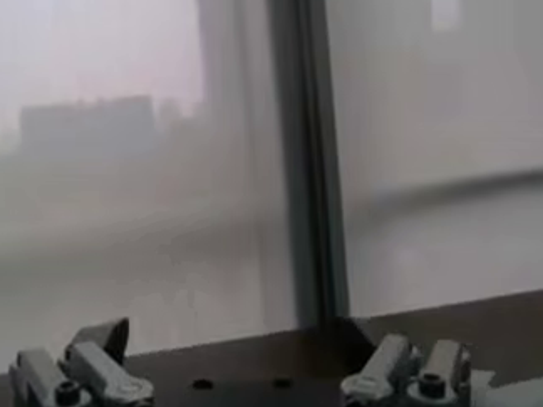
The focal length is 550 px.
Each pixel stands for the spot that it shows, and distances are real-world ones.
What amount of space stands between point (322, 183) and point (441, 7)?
366mm

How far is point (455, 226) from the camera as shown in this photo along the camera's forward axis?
1.03 meters

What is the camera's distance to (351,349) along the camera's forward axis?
0.70 m

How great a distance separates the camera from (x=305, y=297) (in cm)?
97.8

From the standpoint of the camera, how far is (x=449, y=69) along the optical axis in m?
1.00

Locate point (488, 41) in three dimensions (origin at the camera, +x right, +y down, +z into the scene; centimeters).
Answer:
(37.8, -28.6, 100.9)

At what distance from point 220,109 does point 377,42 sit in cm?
29.6

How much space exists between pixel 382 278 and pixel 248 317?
0.815 ft

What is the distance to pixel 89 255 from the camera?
87.8cm

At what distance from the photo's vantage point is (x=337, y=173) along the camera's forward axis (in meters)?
0.98

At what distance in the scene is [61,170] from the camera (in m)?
0.85

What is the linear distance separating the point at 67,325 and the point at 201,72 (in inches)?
18.45

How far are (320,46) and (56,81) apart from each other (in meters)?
0.45

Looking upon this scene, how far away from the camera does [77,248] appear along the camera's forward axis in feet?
2.86

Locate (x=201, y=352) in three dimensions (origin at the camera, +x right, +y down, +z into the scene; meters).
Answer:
(-0.092, 0.195, 0.717)

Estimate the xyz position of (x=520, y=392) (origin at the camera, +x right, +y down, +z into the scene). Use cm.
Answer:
(23.3, 17.9, 54.9)

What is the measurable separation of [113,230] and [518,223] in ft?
2.38

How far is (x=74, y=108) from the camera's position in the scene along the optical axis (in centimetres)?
84.1
